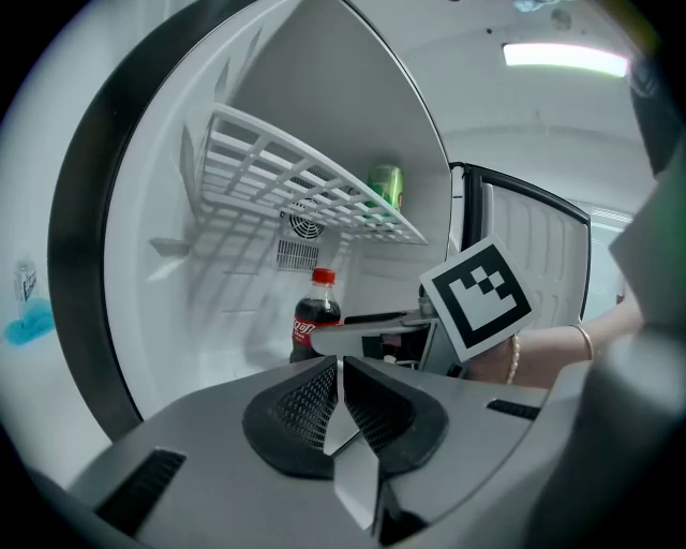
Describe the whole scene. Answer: A wide, rounded view looks into an open white fridge with a slatted shelf, a can and a bottle of dark soda inside. A gray gripper fills the foreground, and a square black-and-white marker is next to it. On the right, a person's arm with bracelets reaches in, and a bright light shines overhead.
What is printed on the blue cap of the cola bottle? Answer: The cap is red, not blue.
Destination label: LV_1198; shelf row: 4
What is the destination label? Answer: LV_1198
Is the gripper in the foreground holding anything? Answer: No, it doesn't appear to be holding anything.
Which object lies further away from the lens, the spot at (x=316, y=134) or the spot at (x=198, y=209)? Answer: The spot at (x=316, y=134).
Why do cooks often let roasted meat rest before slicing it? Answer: Resting helps the meat keep more of its juices when it is cut.
